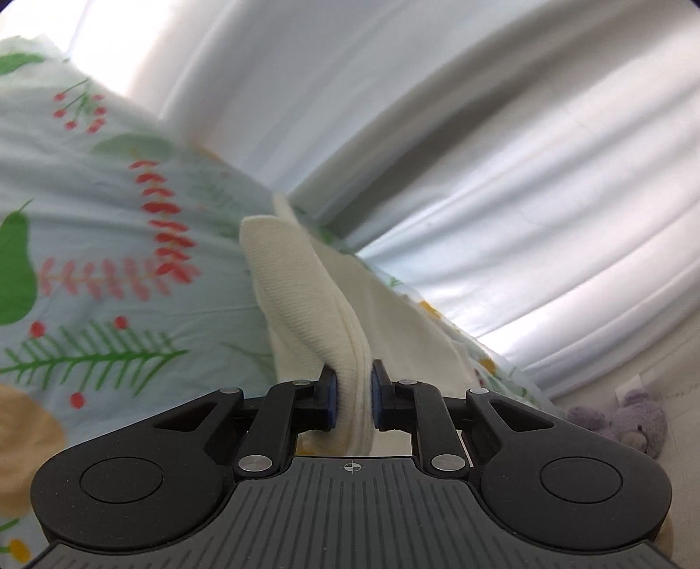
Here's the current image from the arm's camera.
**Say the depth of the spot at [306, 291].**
5.7 inches

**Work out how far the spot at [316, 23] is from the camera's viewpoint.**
9.2 inches

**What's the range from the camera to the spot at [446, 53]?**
9.8 inches

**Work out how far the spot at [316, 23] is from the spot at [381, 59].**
3.0 inches

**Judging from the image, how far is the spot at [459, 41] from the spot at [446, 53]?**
0.8 inches

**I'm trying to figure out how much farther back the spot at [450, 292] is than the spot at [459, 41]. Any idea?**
12.3 inches

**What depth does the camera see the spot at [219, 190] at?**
11.5 inches

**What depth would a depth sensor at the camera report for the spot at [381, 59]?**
10.7 inches

